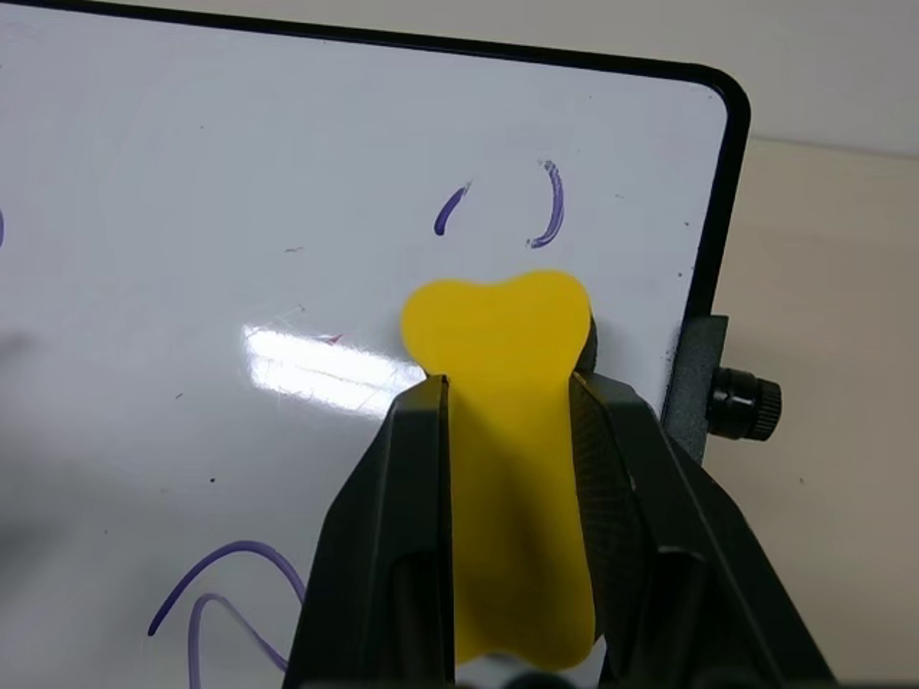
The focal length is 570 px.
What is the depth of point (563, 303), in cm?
10.5
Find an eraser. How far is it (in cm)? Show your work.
Pixel: (503, 432)
Endpoints: (494, 284), (500, 651)
Size in pixels = √((500 − 494)² + (651 − 284)²) = 367 px
Real size ≈ 6.5 cm
Distance = focal length × real size ÷ size in pixels = 570 × 6.5 ÷ 367 = 10.1 cm
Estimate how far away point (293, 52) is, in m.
0.15
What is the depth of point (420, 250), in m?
0.13
